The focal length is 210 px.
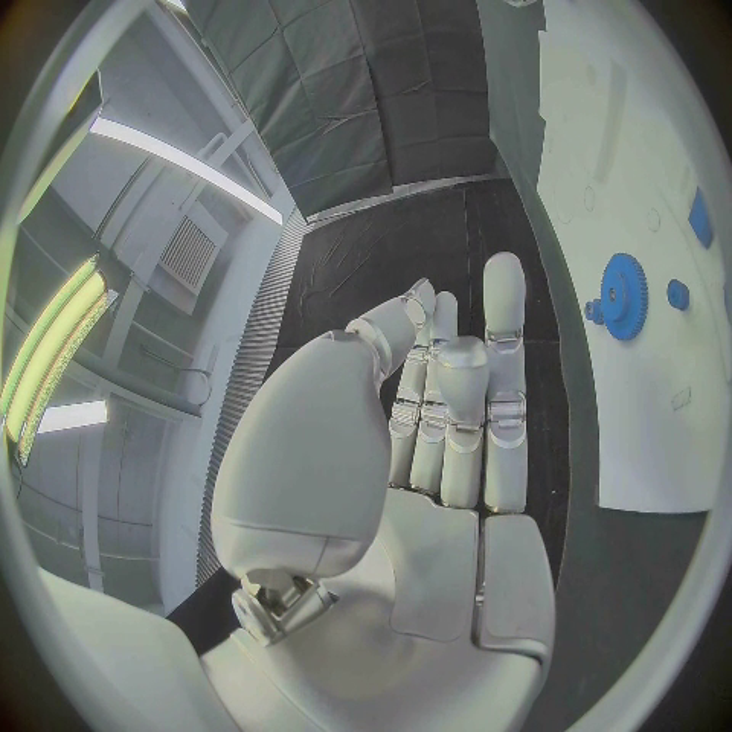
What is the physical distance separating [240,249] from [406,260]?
1.823m

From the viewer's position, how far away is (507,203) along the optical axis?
71.5 centimetres

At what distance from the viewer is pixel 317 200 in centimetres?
112.6

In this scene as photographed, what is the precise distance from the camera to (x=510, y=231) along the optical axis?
2.236ft

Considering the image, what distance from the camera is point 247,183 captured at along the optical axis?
196.4 cm

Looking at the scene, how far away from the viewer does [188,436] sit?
1.238 meters

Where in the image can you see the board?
[610, 139]

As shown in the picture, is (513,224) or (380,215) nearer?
(513,224)

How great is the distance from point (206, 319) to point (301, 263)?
1164mm

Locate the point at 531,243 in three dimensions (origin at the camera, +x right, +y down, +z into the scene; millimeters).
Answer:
(657, -405, 632)

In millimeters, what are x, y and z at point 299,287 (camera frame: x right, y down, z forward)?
(-399, -370, 1121)

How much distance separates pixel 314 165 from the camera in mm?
926

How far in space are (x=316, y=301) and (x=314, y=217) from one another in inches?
25.54

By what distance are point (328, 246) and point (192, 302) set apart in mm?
1369

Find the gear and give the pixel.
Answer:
(622,292)

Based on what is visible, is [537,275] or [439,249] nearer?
[537,275]

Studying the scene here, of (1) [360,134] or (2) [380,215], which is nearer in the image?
(1) [360,134]

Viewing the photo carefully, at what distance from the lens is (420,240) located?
851 millimetres

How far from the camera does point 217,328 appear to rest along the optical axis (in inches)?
57.47
